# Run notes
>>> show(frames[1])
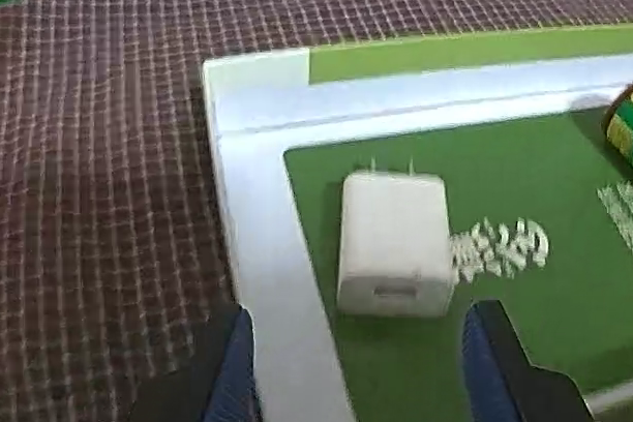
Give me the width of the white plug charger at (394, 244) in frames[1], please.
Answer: about 3.3 cm
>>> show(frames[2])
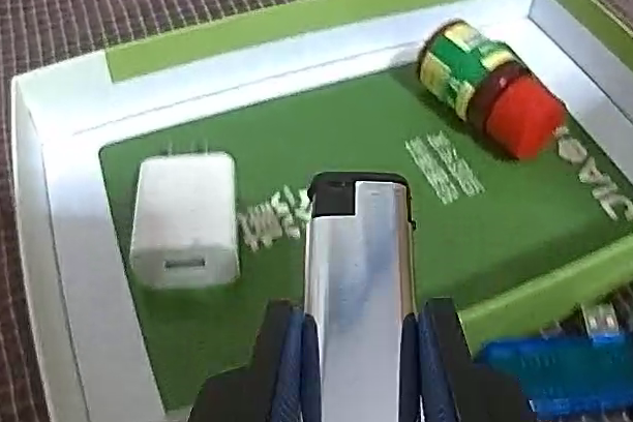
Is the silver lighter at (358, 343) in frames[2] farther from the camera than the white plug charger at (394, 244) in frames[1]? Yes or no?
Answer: no
